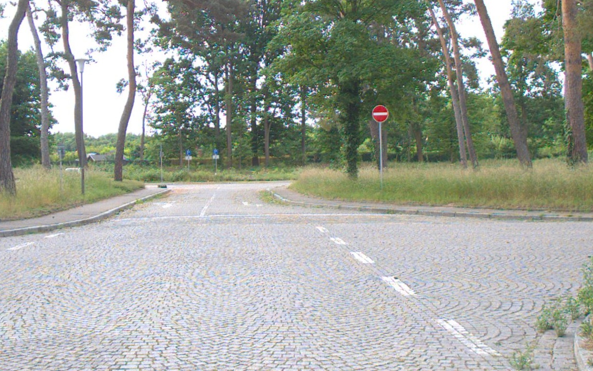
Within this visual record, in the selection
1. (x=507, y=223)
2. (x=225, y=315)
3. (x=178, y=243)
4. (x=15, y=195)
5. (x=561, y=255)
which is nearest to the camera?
(x=225, y=315)

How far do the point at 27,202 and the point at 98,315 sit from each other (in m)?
19.2

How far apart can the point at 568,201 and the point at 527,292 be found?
1560 cm

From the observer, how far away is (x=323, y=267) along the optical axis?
1218 cm

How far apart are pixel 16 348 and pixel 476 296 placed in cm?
508

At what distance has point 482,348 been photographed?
6.94 meters

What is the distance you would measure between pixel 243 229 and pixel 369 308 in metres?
10.8

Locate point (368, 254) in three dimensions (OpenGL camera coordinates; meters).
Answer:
(1.15, -1.06, -13.74)

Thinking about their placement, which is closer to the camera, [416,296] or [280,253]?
[416,296]

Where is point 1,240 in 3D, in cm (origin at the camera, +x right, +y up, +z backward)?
(-645, -114, -1812)

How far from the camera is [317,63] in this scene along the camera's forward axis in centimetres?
3631

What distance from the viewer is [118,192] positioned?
136 ft

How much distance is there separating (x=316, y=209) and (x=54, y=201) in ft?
30.1

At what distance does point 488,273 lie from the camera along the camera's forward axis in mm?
11378

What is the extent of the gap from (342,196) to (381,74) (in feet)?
19.5

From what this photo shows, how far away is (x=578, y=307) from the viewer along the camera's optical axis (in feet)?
24.6

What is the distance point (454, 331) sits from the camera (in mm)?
7648

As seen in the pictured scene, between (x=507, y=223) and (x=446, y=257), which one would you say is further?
(x=507, y=223)

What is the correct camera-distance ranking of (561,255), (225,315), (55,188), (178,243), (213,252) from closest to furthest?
(225,315) → (561,255) → (213,252) → (178,243) → (55,188)

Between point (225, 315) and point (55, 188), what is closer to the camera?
point (225, 315)

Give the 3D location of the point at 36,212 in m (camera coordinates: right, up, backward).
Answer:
(-7.90, -0.79, -25.15)

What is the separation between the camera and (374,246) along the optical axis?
49.1 ft

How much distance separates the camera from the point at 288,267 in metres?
12.1
